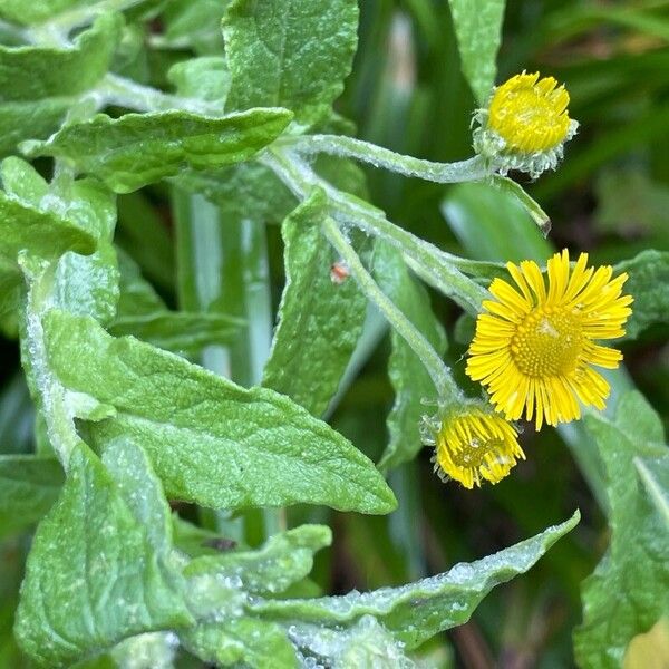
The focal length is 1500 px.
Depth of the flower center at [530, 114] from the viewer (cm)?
19.2

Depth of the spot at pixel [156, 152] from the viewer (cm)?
19.8

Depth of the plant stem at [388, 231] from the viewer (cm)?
20.8

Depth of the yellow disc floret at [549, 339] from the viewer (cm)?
19.7

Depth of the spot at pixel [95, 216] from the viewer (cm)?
20.4

